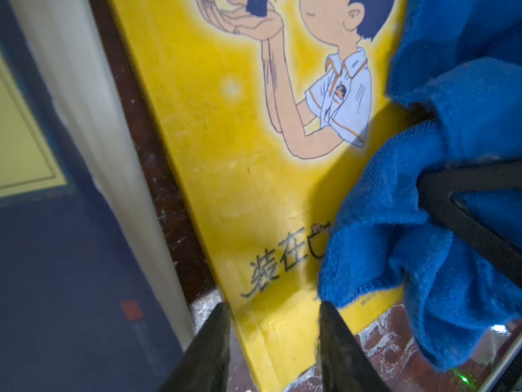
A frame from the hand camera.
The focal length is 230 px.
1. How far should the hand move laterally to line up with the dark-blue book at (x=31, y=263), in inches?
It comes to 3.1 inches to the left.
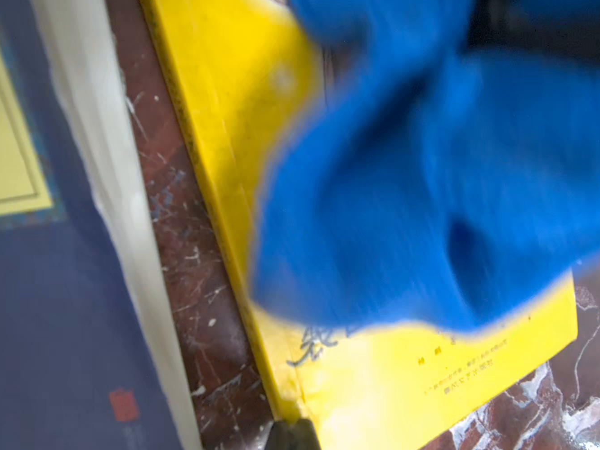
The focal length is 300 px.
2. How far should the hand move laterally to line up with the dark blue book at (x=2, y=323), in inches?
It comes to 2.6 inches to the left.
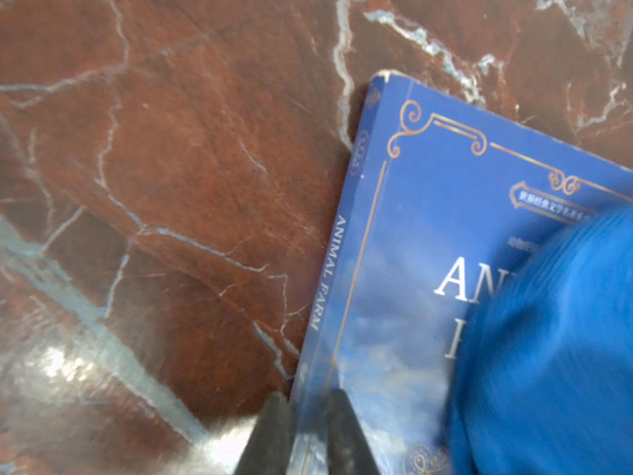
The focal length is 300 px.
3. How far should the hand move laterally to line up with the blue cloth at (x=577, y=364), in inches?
It comes to 4.0 inches to the right.
